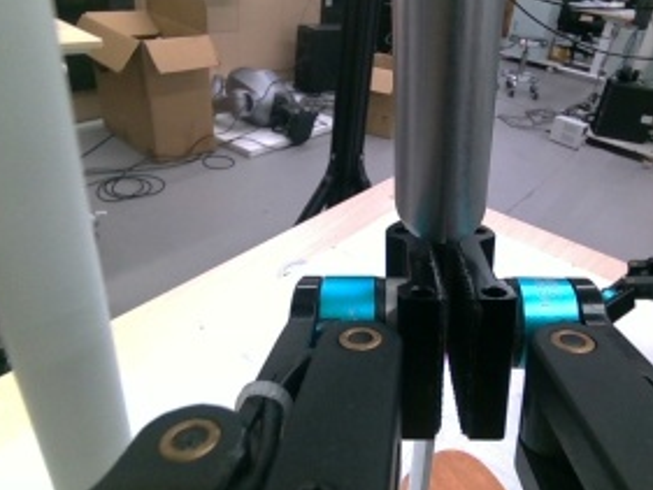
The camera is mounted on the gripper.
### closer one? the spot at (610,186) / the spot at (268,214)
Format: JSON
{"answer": "spot at (268,214)"}

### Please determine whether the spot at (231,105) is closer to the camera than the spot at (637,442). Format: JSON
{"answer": false}

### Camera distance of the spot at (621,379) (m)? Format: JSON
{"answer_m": 0.06}

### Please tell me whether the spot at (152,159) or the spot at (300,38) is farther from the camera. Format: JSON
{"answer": "spot at (300,38)"}

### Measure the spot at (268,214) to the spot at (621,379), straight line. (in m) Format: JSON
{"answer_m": 1.95}

